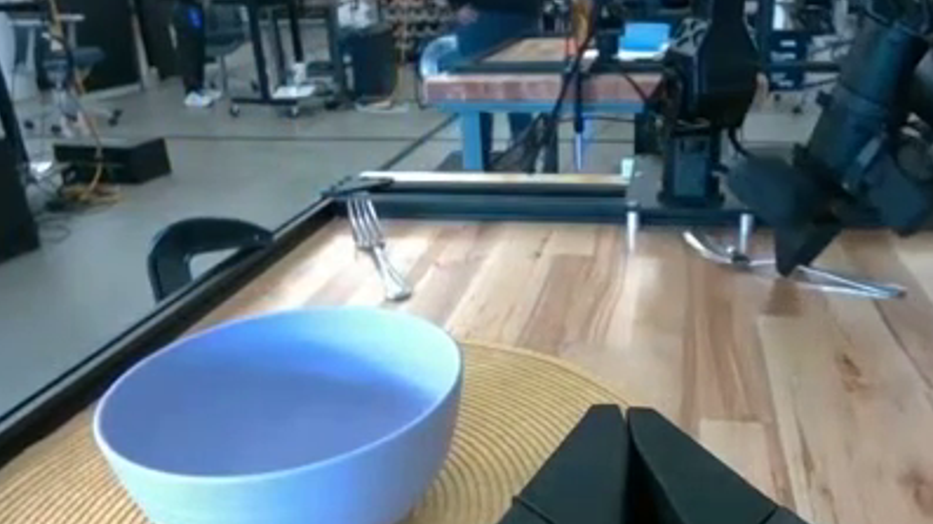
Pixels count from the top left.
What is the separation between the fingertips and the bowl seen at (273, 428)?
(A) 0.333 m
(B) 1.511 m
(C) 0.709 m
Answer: A
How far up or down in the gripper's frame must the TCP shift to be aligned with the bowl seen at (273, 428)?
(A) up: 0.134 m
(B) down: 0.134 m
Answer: B
